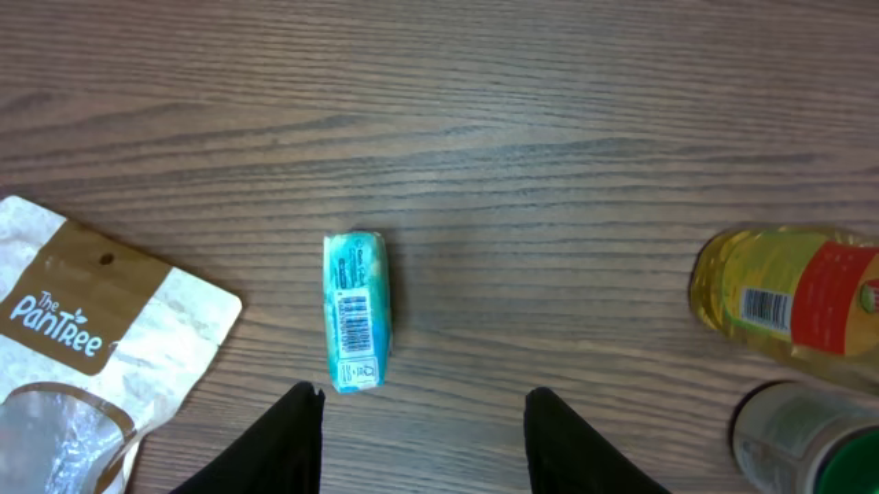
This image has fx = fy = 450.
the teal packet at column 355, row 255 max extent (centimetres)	7.4
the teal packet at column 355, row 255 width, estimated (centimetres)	3.0
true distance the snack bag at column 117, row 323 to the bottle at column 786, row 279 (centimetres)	32.3
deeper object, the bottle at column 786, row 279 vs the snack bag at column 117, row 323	snack bag
